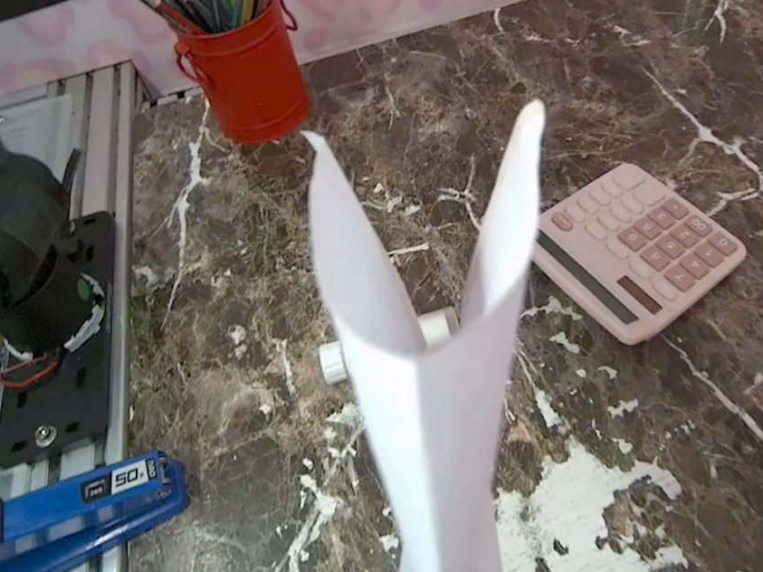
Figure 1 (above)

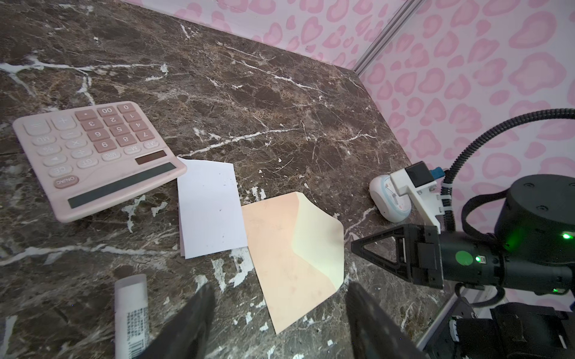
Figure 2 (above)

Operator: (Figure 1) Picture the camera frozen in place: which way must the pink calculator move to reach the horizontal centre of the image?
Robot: Left.
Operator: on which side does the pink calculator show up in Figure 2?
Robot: Left.
